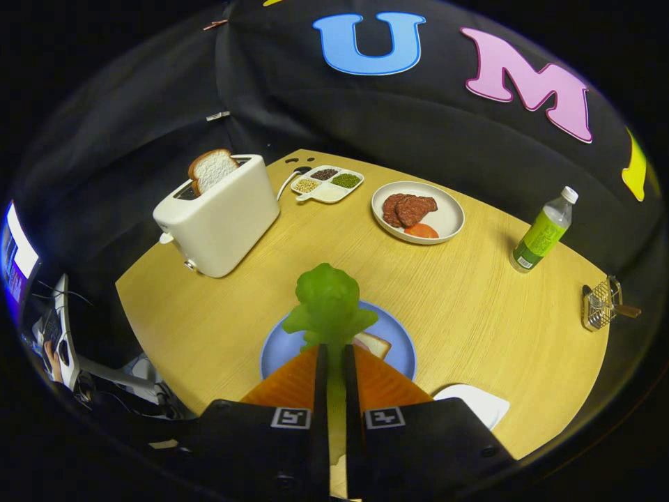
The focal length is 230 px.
### Check: the white toaster at column 222, row 219 nearer than 64 centimetres to camera? Return a boolean.
true

### Is it the small white divided tray at column 328, row 184 or the bread slice at column 212, row 169 that's farther from the camera?
small white divided tray

### Camera-to-point column 464, row 181 range? Answer in cm.
54.2

### Let me know the depth of the blue plate at column 399, row 345. Answer in cm.
27.7

